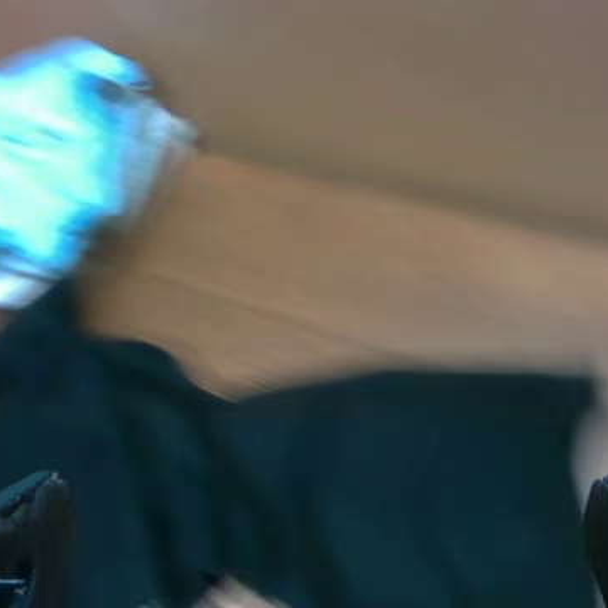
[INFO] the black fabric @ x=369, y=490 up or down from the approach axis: Down.
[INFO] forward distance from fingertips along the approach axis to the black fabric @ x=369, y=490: 21 cm.
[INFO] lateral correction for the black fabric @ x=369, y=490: Right.
